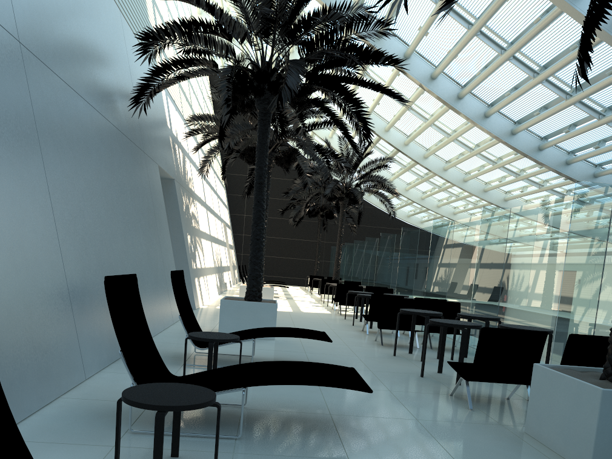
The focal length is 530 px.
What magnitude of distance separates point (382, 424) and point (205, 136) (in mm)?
13547

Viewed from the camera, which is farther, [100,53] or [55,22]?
[100,53]

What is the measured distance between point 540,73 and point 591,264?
7909 millimetres

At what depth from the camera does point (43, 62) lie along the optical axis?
5.91 meters

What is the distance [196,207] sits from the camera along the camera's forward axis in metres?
17.2

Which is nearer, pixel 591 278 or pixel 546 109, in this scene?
pixel 591 278

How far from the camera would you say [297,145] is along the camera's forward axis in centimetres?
1562

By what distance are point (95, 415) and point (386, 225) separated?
1248 inches

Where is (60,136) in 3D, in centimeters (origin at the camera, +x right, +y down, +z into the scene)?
(-264, -97, 595)

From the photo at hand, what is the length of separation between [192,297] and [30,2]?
849cm

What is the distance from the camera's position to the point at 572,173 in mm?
16425

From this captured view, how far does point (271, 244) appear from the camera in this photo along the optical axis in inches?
1355

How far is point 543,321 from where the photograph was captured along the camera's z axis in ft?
25.7

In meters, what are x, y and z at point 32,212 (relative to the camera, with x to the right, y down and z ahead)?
(-2.44, -0.14, 4.82)

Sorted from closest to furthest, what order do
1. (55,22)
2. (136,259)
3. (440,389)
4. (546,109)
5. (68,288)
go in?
(68,288)
(440,389)
(55,22)
(136,259)
(546,109)

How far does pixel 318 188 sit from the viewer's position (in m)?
21.2

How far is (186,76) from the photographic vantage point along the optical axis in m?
10.4

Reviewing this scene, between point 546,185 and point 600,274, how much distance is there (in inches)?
538

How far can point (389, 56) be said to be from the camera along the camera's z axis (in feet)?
32.0

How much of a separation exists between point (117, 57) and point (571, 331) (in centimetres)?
829

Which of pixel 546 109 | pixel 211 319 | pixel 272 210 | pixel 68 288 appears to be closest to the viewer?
pixel 68 288

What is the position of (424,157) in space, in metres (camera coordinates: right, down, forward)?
(4.81, -2.85, 22.39)

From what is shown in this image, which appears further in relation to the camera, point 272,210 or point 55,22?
point 272,210
